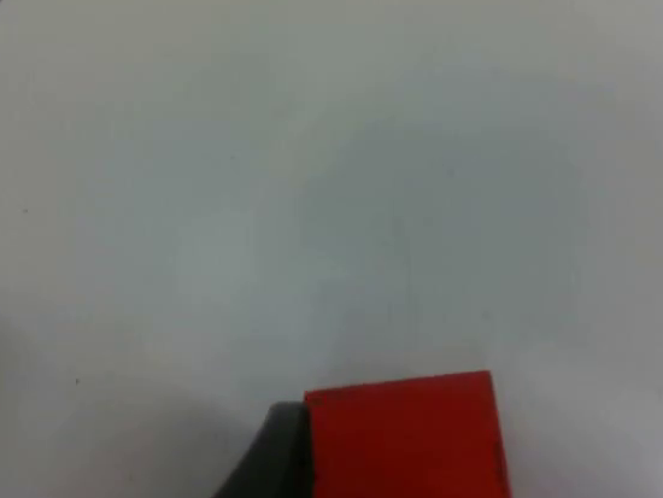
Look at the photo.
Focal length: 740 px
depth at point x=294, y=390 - 241mm.
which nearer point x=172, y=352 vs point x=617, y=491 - Point x=617, y=491.
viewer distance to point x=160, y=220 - 271mm.
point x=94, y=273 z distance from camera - 269mm.
